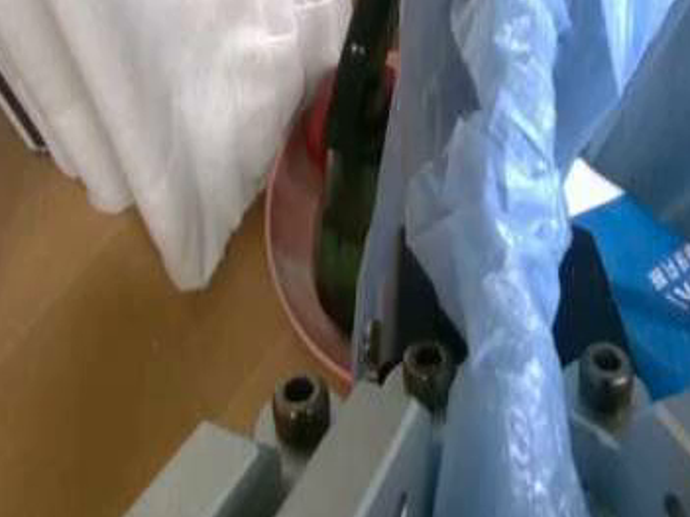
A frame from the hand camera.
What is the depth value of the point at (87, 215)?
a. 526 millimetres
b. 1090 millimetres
a
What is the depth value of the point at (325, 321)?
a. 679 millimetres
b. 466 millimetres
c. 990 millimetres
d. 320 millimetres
b
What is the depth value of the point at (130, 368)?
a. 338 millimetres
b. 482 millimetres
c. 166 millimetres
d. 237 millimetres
b
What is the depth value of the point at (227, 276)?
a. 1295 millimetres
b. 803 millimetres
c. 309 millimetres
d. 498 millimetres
d
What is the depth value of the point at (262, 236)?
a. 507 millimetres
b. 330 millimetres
a
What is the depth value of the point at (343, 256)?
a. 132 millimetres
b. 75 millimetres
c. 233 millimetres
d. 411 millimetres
d
